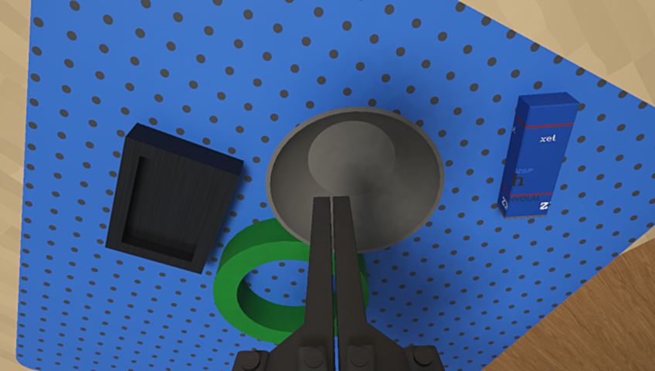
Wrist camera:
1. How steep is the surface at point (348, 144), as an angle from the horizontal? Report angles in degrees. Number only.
0
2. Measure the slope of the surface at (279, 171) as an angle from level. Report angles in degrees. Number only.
59
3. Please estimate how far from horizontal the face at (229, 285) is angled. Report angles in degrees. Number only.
0
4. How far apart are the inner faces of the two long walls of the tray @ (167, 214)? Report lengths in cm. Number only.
5
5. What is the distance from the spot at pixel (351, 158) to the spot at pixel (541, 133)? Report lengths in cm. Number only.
10
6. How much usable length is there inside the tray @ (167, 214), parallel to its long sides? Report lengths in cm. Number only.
7
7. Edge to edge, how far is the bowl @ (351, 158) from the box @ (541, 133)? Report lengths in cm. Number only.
5
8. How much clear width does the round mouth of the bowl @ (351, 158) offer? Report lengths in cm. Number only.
9
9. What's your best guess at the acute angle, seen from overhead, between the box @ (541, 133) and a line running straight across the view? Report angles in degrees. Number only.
86
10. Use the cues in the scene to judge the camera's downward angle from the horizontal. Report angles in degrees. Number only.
55
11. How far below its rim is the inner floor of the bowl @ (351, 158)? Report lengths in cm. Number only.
3
